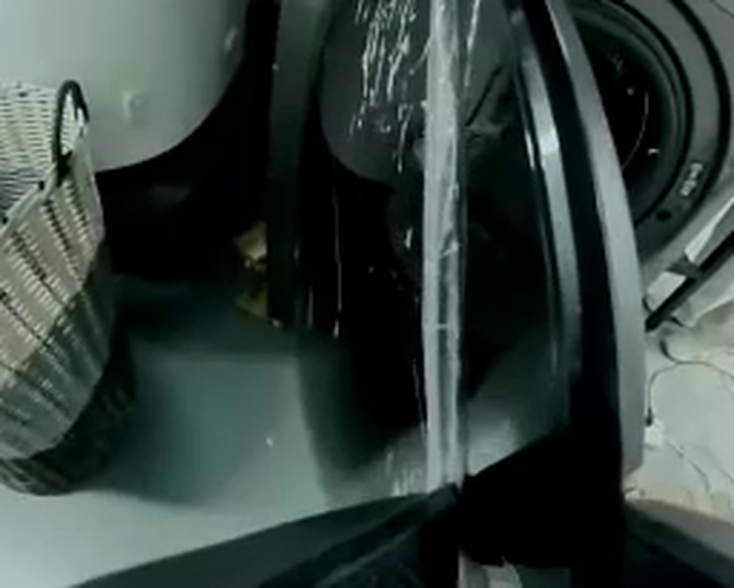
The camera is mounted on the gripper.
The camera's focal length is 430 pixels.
**What's the length of the vector from the spot at pixel (718, 397) to the spot at pixel (701, 342)? Report lengths in centimetres. A rough figure will do.**
26 centimetres.

**How far from the camera would you say the spot at pixel (583, 18) is? Report lengths in centimetres. A rough figure will do.**
33 centimetres.

**Give me the range from the camera to the spot at pixel (147, 397). Report lengths in centimetres. A rough figure will do.**
74 centimetres.

**Is the spot at pixel (718, 397) less than 78 centimetres from the camera?**
No.

**If I drew a straight line from the spot at pixel (179, 325) to the spot at pixel (583, 18), how long would it be? Report lengths in centimetres. A rough figure will do.**
79 centimetres.

